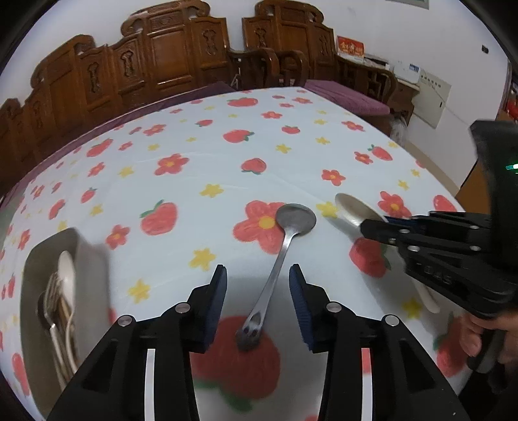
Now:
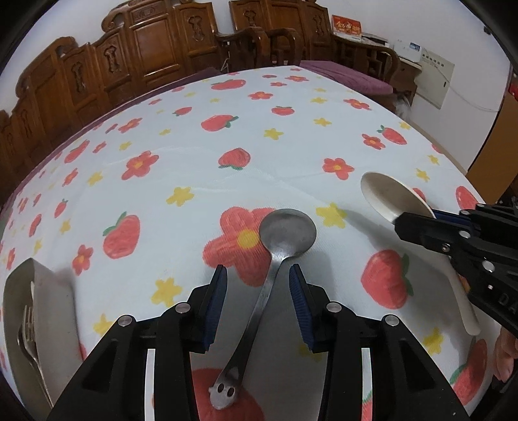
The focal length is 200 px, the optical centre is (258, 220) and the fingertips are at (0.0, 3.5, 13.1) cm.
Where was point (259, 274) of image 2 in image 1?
[276, 245]
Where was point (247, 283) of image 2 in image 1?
[266, 252]
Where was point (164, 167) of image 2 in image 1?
[194, 168]
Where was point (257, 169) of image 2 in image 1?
[272, 174]
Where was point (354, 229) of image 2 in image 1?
[344, 220]
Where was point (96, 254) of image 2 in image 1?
[133, 232]
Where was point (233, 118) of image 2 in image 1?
[250, 133]
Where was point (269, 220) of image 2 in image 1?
[282, 210]
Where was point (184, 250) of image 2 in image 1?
[217, 229]
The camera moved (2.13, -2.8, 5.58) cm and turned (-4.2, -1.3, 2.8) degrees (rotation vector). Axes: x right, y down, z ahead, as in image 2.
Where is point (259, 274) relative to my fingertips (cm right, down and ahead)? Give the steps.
Match in image 1: (276, 245)
Lens distortion: small
Without the rotation = (276, 245) rotated by (4.2, 1.3, -2.8) degrees = (281, 229)
Disparity in y = 229 - 274 = -45 px
Pixels from centre = 229 - 220 = 9 px
Depth = (focal length * move down - pixels from centre * move ahead) / disparity = (200 * (-2.8) - 9 * 5.58) / (-45) = (-560 - 50.22) / (-45) = -610.22 / (-45) = 13.6 cm
Right of the camera = (x - centre x) * depth / focal length = (259 - 258) * 13.6 / 200 = 0.1 cm
Down from the camera = (y - centre y) * depth / focal length = (274 - 220) * 13.6 / 200 = 3.7 cm
From the fingertips = (right, down, depth) - fingertips = (0.1, 3.7, 13.6) - (0.0, 3.5, 13.1) = (0.1, 0.2, 0.5) cm
Between the fingers? yes
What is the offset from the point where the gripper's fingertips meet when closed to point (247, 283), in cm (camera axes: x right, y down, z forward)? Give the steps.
Match in image 1: (266, 252)
Lens distortion: small
Without the rotation = (266, 252) rotated by (4.2, 1.3, -2.8) degrees = (272, 237)
Disparity in y = 237 - 283 = -46 px
Pixels from centre = 237 - 220 = 17 px
Depth = (focal length * move down - pixels from centre * move ahead) / disparity = (200 * (-2.8) - 17 * 5.58) / (-46) = (-560 - 94.86) / (-46) = -654.86 / (-46) = 14.2 cm
Right of the camera: about -0.8 cm
Down from the camera: about 4.7 cm
From the fingertips = (right, down, depth) - fingertips = (-0.8, 4.7, 14.2) - (0.0, 3.5, 13.1) = (-0.8, 1.2, 1.1) cm
Between the fingers? maybe
